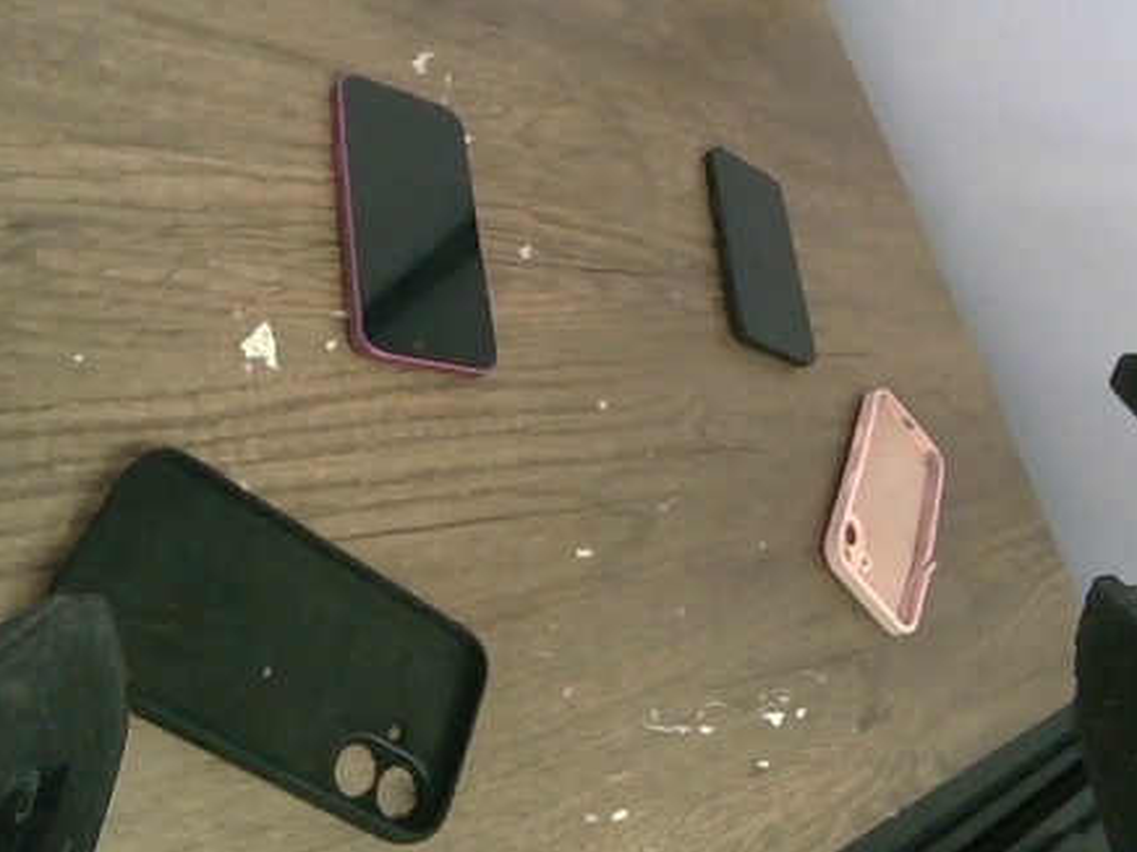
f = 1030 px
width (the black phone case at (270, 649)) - 78 millimeters
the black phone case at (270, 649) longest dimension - 153 millimeters
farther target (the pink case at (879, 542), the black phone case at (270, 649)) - The pink case
